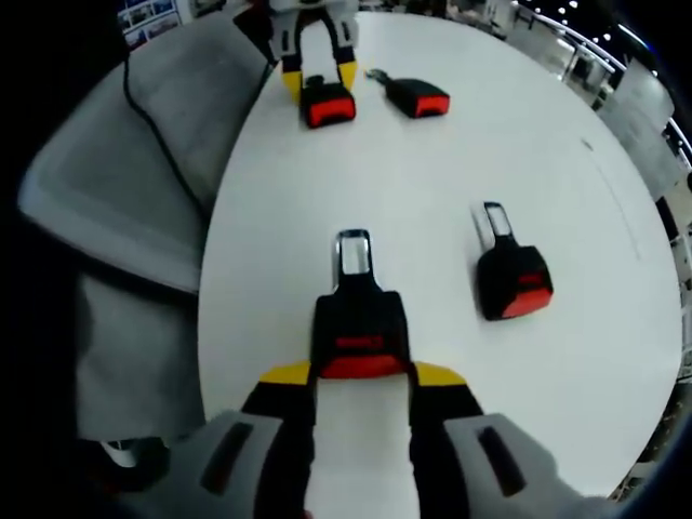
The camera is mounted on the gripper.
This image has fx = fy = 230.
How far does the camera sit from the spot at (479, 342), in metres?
The spot at (479, 342) has a depth from the camera of 0.131 metres.
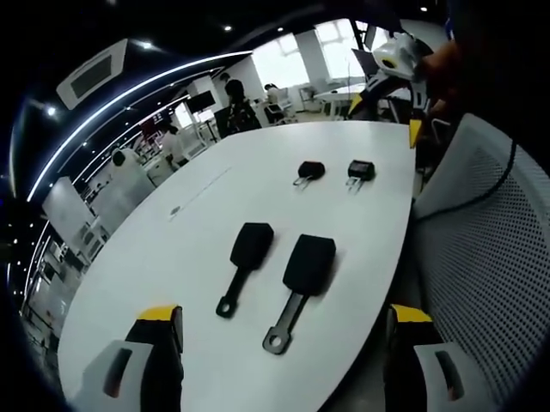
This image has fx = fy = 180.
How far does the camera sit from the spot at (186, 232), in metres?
The spot at (186, 232) has a depth from the camera of 0.399 metres.
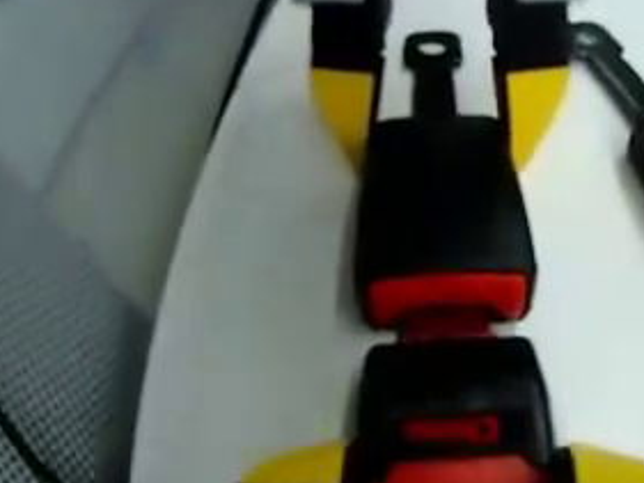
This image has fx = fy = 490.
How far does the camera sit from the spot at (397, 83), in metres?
The spot at (397, 83) has a depth from the camera of 0.214 metres.
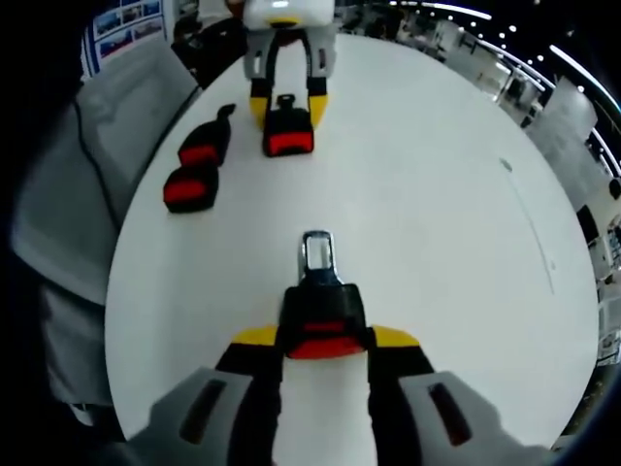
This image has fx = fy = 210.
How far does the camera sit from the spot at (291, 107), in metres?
The spot at (291, 107) has a depth from the camera of 0.257 metres.
